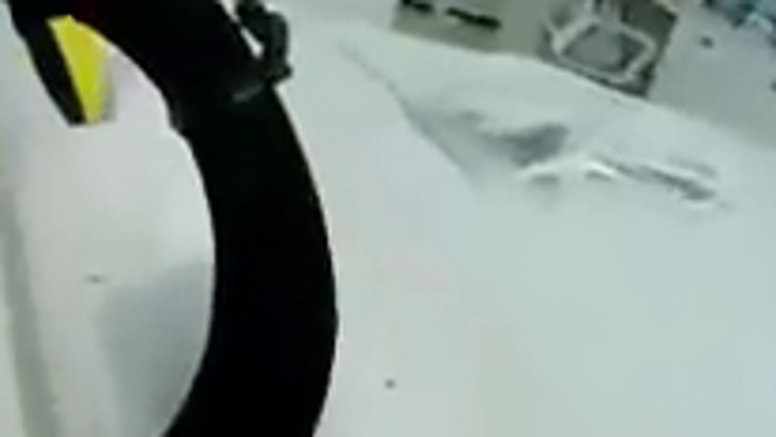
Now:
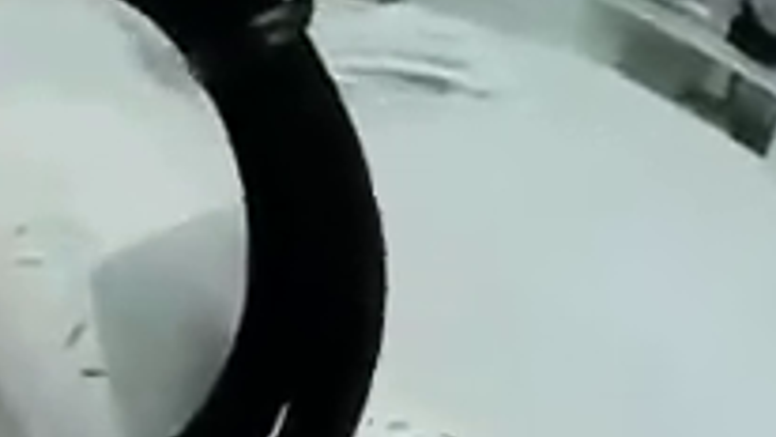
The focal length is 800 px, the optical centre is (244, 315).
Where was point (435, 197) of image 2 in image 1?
[668, 296]
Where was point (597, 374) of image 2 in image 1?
out of view
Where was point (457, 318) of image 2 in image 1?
[674, 410]
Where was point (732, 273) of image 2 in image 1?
out of view
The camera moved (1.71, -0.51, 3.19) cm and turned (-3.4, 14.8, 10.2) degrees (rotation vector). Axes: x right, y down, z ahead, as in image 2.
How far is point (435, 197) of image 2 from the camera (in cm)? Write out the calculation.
In image 1: (668, 296)
Lens distortion: too large to triangulate
Depth by eye ≈ 37.1 cm
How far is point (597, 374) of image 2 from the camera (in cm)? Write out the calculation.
In image 1: out of view, so can't triangulate
Depth by eye ≈ 27.5 cm
